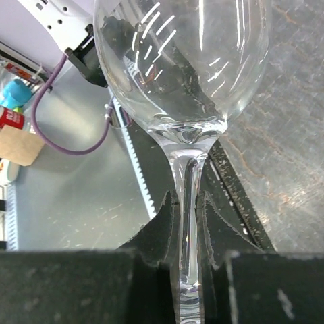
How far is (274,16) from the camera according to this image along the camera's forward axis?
0.430 m

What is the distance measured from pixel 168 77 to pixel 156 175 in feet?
1.180

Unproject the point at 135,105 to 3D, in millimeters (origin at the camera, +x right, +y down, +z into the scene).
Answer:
(-11, -24, 124)

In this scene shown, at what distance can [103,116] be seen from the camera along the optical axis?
615mm

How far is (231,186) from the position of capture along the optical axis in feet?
1.275

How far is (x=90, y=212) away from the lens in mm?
542

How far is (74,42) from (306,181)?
36.7 cm

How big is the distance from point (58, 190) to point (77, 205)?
7.8 cm

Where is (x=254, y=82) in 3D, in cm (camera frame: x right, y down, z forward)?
(4.0, -3.4, 12.0)

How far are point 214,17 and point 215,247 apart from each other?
8.4 centimetres

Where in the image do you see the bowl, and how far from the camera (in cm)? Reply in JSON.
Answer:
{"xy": [185, 61], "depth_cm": 11.3}

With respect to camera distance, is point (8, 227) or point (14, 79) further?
point (14, 79)

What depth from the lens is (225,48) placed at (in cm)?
11.2

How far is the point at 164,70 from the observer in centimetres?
11.6

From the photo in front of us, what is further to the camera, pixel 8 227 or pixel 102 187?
pixel 8 227

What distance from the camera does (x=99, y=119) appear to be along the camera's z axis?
0.618 metres

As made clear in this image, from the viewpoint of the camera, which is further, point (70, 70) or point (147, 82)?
point (70, 70)

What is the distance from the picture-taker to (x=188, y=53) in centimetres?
11.2
